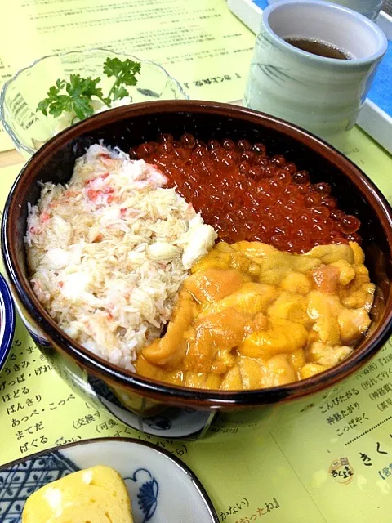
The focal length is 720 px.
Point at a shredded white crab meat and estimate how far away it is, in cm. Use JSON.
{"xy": [113, 252], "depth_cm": 28.1}
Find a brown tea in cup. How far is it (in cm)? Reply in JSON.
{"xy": [318, 48], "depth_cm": 37.1}
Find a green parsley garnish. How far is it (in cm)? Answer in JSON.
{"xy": [90, 89], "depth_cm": 35.1}
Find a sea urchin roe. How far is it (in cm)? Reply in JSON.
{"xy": [263, 317], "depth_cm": 26.5}
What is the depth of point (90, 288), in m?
0.27
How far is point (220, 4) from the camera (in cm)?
48.6
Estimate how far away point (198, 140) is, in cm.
32.9
